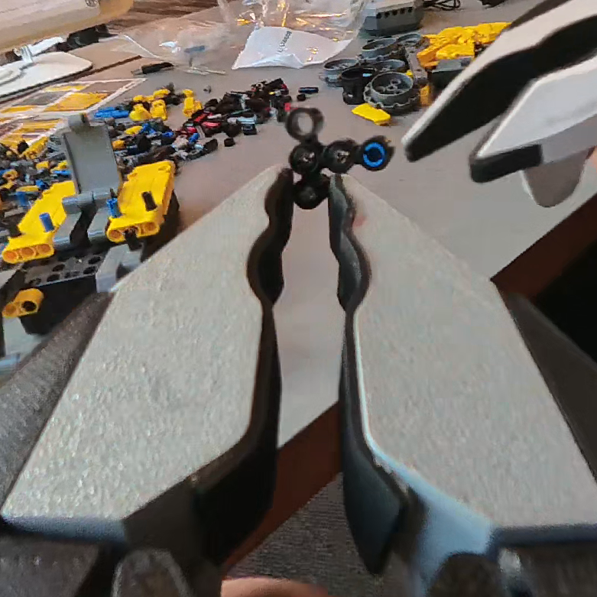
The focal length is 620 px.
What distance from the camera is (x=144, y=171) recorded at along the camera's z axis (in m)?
0.329

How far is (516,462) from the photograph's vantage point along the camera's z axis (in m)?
0.072

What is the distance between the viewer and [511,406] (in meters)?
0.078

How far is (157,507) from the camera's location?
0.069 m

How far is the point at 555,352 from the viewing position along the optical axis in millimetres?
85

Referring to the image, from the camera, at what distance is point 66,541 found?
2.62 inches

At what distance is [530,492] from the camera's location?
0.069 meters

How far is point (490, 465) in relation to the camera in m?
0.072

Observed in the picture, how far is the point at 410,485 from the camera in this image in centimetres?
7.0
